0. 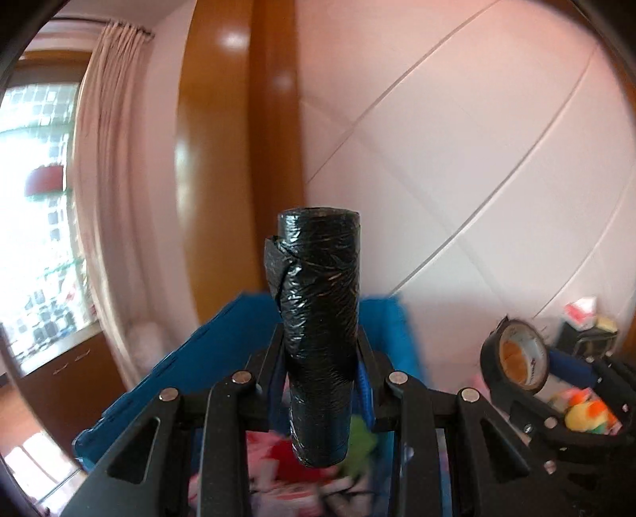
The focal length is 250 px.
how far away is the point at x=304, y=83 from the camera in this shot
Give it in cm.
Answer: 60.3 cm.
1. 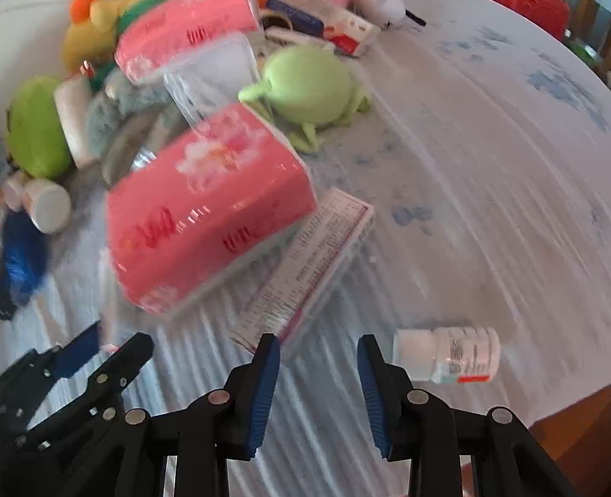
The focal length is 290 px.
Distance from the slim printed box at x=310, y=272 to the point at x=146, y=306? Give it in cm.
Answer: 8.8 cm.
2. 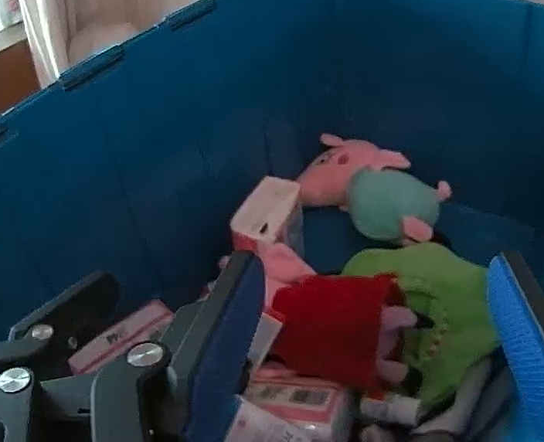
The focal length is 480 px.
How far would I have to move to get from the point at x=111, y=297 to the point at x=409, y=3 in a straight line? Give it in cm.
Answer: 46.4 cm.
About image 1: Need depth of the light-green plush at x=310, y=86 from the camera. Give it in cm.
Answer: 15.4 cm.
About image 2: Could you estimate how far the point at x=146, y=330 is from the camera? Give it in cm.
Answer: 41.4 cm.
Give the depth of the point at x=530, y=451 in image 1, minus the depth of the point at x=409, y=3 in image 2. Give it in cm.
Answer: -44.0 cm.
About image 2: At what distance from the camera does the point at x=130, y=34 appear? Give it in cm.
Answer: 110.3 cm.
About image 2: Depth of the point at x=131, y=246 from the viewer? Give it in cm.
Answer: 43.4 cm.
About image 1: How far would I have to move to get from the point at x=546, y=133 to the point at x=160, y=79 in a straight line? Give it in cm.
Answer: 31.9 cm.
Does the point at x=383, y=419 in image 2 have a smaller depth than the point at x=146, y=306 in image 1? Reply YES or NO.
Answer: NO.
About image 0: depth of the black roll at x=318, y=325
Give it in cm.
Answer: 8.8 cm.
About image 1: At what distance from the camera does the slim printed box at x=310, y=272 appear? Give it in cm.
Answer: 13.4 cm.
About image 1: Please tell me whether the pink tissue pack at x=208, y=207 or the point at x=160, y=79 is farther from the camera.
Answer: The point at x=160, y=79.
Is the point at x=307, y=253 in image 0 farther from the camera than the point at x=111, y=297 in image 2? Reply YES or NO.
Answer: NO.
